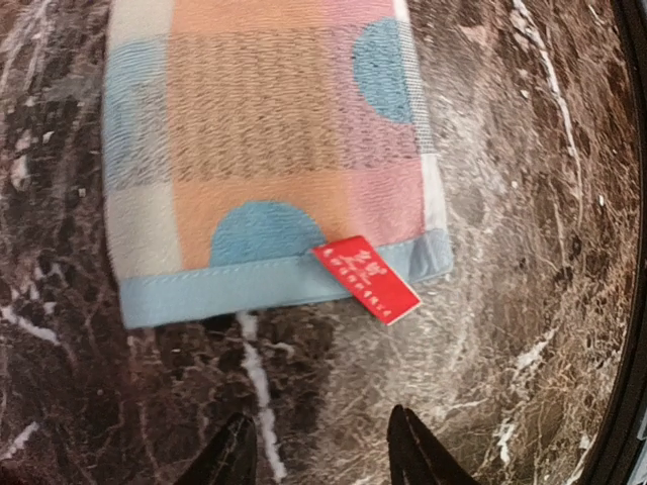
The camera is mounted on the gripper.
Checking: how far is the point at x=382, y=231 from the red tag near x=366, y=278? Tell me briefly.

As the crow flies, the point at x=382, y=231 to the red tag near x=366, y=278 is 2.2 cm.

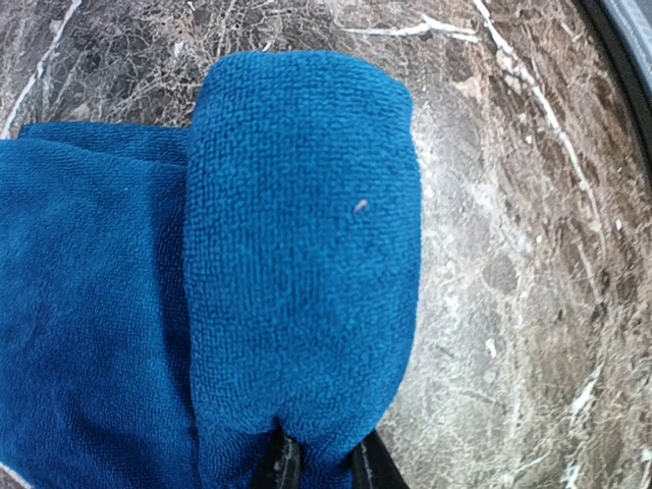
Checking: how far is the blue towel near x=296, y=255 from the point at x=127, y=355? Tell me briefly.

As the crow flies, the blue towel near x=296, y=255 to the point at x=127, y=355 is 7.2 cm.

